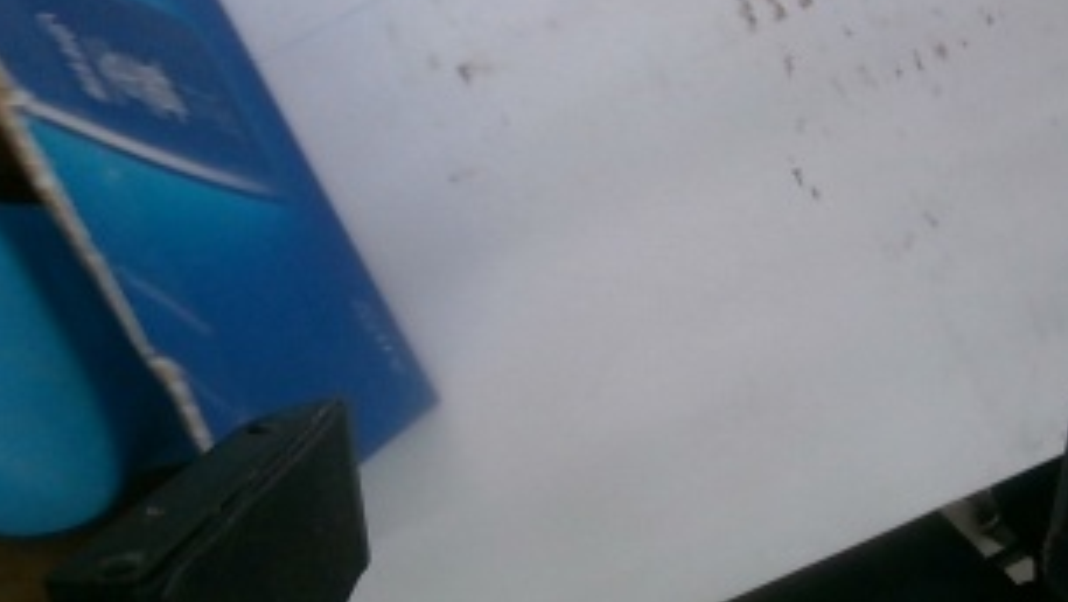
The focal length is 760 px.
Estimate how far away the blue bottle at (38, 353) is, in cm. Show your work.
True size ≈ 7.7 cm
Edges: (38, 208), (38, 533)
Apparent size = 533 − 208 = 325 px
Depth = focal length × true size / apparent size = 760 × 7.7 / 325 = 18.0 cm
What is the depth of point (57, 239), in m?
0.177
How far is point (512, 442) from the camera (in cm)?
33.8
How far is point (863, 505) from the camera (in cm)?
34.4
